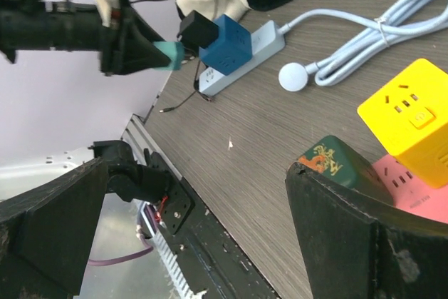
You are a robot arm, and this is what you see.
(1) To help someone find the teal plug near (x=172, y=48), should I tell them to look left of the pale power strip near (x=266, y=38) in the image?
Solution: yes
(2) To check whether a tray fits between them, you run a ruler from the teal plug near (x=172, y=48) toward the pale power strip near (x=266, y=38). Which way in the picture does it point, left or right?
Solution: right
